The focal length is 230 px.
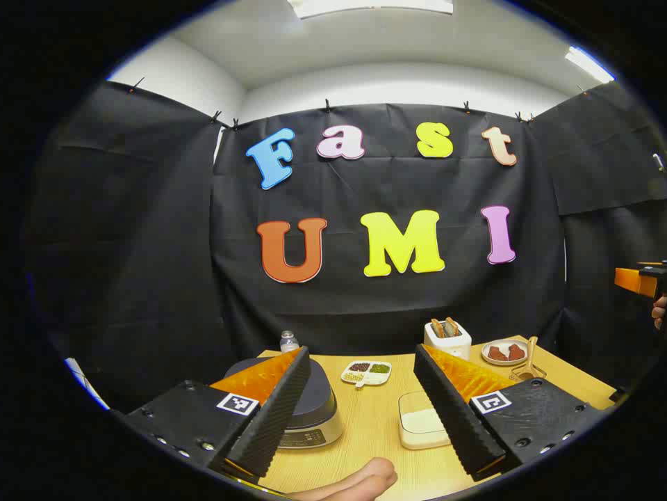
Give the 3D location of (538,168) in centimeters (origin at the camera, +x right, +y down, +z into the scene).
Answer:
(111.3, -54.7, 74.7)

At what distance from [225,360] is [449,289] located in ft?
3.658

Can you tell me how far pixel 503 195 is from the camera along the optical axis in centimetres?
80.5

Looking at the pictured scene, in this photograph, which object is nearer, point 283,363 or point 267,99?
point 283,363

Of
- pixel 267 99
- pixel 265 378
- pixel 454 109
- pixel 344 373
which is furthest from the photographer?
pixel 267 99

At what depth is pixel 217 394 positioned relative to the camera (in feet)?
0.223

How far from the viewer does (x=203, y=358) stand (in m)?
0.771

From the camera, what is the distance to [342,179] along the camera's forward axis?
953 mm

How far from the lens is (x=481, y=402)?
0.051 meters

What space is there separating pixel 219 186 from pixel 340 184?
63.1cm

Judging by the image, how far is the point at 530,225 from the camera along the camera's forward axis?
765 mm

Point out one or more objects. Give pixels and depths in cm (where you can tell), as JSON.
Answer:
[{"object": "small bottle", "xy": [288, 341], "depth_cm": 65.0}, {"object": "rice cooker", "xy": [314, 407], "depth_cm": 26.3}, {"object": "wooden table", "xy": [369, 431]}]

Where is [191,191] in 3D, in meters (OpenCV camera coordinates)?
(-0.696, -0.313, 0.871)

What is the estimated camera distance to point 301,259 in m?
0.949

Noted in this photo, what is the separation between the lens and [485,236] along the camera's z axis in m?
0.814

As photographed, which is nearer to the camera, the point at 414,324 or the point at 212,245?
the point at 414,324

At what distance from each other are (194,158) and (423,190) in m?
1.145

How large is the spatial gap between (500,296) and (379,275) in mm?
591
